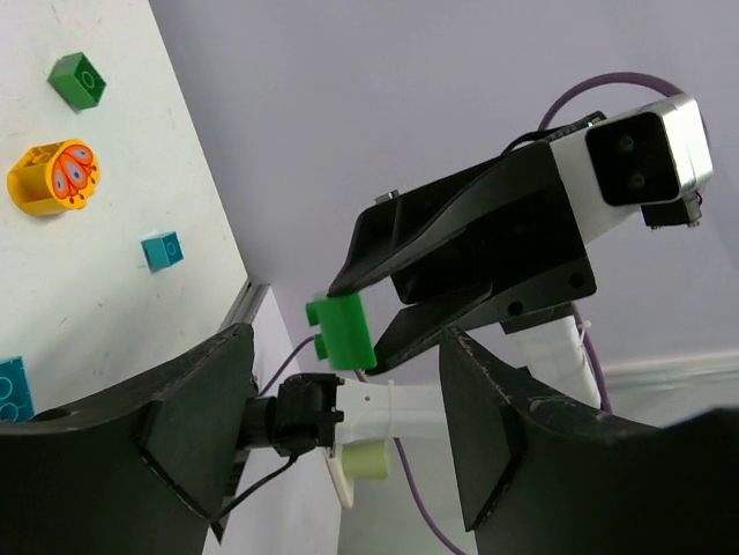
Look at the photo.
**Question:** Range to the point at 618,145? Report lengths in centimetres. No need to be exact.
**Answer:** around 21 centimetres

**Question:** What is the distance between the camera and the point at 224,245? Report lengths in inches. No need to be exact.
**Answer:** around 26 inches

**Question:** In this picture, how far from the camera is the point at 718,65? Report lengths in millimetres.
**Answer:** around 600 millimetres

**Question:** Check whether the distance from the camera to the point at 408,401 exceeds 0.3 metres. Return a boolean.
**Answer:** true

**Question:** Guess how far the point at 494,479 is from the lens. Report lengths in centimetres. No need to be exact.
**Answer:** around 9 centimetres

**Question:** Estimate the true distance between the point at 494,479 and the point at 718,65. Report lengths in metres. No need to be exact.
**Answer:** around 0.76 metres

